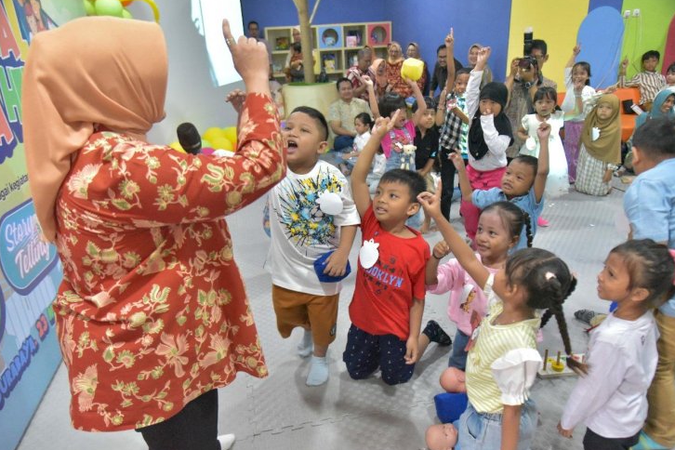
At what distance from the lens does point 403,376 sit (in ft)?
6.82

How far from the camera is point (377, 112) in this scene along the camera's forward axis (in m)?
3.54

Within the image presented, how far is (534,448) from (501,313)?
70 centimetres

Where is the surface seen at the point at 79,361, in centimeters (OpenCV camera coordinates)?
(-56, 30, 101)

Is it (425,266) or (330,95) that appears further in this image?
(330,95)

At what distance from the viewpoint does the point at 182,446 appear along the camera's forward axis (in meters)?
1.15

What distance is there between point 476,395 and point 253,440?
938 millimetres

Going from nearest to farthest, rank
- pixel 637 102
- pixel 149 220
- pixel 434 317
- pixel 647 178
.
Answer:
1. pixel 149 220
2. pixel 647 178
3. pixel 434 317
4. pixel 637 102

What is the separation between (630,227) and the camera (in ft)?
6.04

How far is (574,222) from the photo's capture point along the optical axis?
3.90 meters

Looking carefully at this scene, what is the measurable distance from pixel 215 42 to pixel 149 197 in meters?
5.88

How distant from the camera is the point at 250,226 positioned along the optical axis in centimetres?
419

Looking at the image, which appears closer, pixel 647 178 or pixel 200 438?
pixel 200 438

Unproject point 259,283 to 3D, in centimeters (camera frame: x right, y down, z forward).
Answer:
(-54, 40, 318)

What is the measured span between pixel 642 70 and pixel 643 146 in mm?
5115

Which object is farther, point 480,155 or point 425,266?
point 480,155

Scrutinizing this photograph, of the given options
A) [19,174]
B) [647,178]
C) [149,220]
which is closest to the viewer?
[149,220]

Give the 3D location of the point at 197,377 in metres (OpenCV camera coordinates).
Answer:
(-0.34, 0.37, 1.11)

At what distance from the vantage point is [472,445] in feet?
5.07

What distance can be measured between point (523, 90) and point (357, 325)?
3634 mm

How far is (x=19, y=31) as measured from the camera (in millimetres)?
2249

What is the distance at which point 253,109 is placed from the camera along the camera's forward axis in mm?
1002

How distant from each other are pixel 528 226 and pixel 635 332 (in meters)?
0.72
